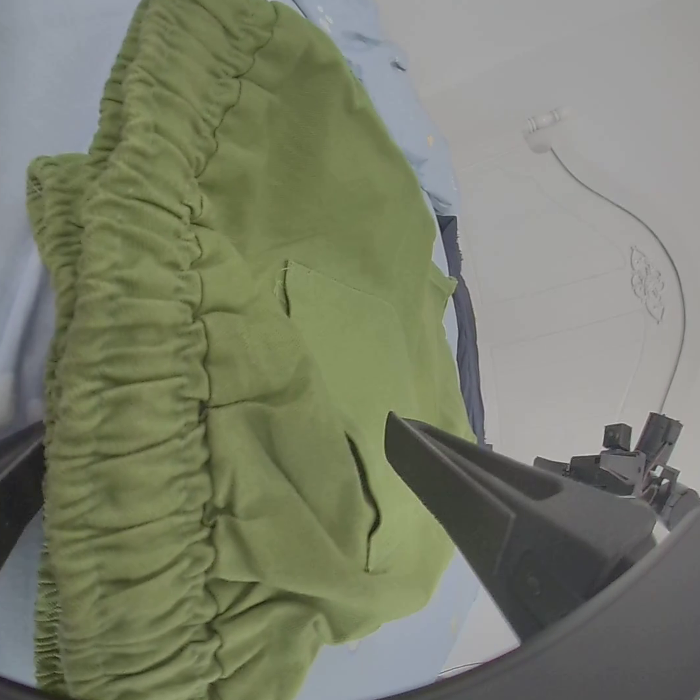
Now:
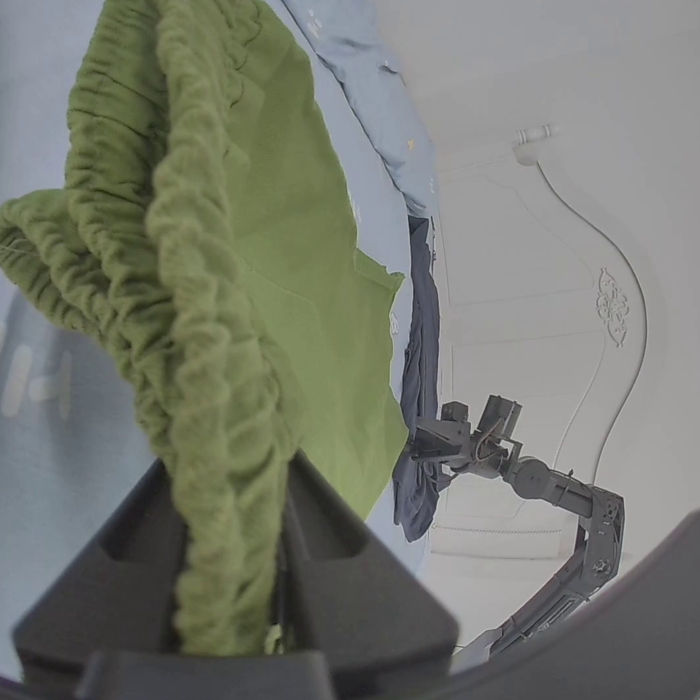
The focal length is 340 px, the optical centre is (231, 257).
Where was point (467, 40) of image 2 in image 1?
[463, 36]
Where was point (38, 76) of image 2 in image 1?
[45, 28]
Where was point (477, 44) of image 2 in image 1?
[473, 38]
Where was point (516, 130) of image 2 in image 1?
[524, 119]
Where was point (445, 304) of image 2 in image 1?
[478, 305]
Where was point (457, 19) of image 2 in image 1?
[451, 16]
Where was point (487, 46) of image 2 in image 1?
[483, 39]
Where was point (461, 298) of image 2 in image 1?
[493, 296]
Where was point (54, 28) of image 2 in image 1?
out of view
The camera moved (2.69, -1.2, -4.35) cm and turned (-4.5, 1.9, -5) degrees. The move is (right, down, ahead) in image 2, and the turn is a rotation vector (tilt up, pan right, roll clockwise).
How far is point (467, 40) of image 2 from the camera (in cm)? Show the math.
Same point in image 1: (463, 36)
Lens distortion: too large to triangulate
Depth ~ 119.3 cm
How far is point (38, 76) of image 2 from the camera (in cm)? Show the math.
Same point in image 1: (45, 28)
Lens distortion: too large to triangulate
Depth ~ 13.4 cm
